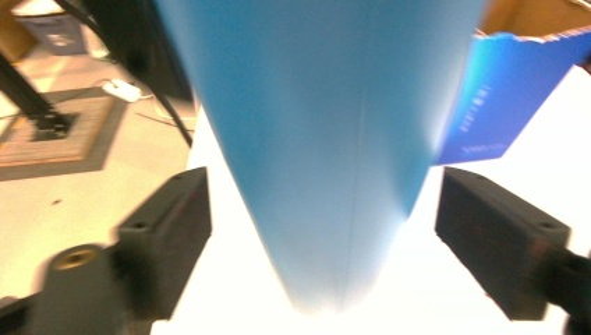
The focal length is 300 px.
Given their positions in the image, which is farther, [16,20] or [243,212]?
[16,20]

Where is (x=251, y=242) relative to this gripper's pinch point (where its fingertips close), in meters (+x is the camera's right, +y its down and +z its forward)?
(-0.054, 0.071, 0.202)

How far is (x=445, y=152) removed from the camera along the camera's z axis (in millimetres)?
335

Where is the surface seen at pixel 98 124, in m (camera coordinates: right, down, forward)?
(-0.863, -0.185, 1.321)

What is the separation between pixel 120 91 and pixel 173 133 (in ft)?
1.499

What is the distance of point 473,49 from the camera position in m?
0.233

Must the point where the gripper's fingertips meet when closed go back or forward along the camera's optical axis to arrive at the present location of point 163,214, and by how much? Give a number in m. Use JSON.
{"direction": "back", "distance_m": 0.043}

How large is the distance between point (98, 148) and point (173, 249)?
4.713ft

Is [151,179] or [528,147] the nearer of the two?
[528,147]

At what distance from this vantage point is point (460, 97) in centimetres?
27.1

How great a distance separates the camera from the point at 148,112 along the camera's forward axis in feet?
4.581

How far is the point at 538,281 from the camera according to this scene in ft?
0.202

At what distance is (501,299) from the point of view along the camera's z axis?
0.069 meters

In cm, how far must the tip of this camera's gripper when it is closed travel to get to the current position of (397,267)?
21.3

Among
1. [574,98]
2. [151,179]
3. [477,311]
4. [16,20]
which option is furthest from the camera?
[16,20]

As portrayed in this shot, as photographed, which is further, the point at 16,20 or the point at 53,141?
the point at 16,20

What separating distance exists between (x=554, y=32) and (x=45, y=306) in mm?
381

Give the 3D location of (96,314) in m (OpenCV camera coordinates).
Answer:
(-0.030, 0.023, 0.046)

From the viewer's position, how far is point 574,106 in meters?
0.402

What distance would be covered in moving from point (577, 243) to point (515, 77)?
17.2cm

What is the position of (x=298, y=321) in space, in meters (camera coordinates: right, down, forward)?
(0.003, 0.135, 0.263)

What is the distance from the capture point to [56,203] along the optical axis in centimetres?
109.2

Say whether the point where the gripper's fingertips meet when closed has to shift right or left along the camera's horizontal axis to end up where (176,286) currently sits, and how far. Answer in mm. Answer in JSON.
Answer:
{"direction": "left", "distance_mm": 37}

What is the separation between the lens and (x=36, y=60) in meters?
1.752

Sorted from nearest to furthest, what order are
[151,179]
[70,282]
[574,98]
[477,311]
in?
1. [70,282]
2. [477,311]
3. [574,98]
4. [151,179]

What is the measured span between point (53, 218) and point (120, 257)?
4.228 feet

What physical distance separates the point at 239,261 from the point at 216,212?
65mm
